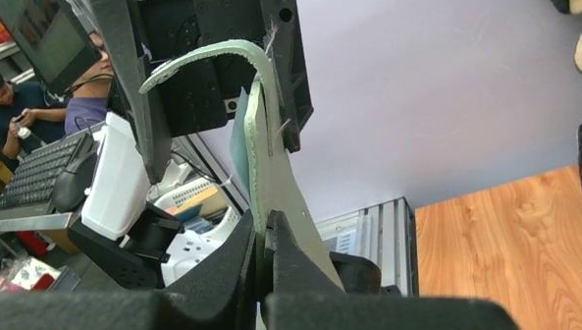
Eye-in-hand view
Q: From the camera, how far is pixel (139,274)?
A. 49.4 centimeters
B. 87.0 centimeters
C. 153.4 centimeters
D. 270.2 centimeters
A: A
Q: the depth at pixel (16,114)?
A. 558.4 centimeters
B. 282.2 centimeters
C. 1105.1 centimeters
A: B
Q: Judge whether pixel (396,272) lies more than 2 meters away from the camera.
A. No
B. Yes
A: A
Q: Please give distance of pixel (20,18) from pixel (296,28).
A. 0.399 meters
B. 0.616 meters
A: B
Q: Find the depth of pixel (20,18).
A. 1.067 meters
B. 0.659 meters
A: B
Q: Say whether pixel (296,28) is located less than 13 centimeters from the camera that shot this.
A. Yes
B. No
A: B
